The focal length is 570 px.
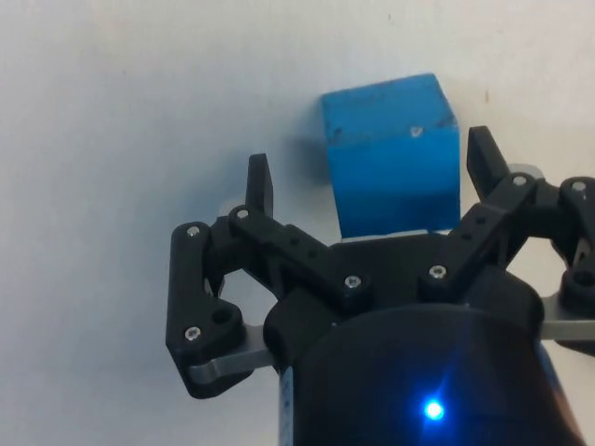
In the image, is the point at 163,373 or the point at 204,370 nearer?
the point at 204,370

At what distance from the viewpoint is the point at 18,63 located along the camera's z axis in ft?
0.804

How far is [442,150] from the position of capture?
0.215 m

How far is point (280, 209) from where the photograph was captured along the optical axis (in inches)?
11.56

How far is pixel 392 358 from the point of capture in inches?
4.37

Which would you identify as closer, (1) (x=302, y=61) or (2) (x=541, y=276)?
(1) (x=302, y=61)

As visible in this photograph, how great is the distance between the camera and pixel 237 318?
0.482 feet

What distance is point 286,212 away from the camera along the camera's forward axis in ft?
0.968

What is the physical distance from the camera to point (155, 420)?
40.8 centimetres

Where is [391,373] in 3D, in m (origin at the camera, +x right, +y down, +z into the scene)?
(0.018, 0.029, 0.108)

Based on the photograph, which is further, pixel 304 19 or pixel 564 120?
pixel 564 120

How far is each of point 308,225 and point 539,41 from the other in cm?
13.6

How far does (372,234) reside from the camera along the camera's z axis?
239 millimetres

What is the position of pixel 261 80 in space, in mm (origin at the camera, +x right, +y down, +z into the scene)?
(-16, -62, 251)

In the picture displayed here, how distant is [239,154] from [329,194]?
5.0 centimetres

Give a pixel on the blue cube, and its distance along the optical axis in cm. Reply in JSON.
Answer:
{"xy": [392, 153], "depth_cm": 21.6}

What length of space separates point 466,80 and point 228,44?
104mm

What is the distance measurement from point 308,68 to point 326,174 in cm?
5.5
